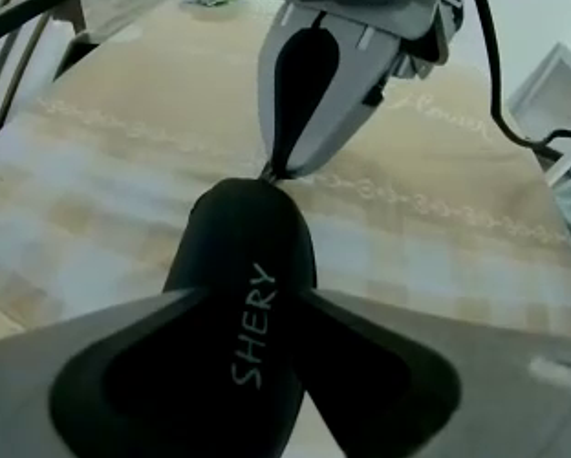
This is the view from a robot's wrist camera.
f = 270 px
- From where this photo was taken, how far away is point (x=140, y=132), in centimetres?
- 20 centimetres or so.
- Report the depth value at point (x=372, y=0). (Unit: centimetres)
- Looks like 10 centimetres.
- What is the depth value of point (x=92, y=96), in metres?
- I'd say 0.21 metres.
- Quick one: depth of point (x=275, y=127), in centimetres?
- The depth is 16 centimetres.
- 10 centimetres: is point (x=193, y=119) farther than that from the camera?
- Yes
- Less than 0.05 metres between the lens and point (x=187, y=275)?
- No
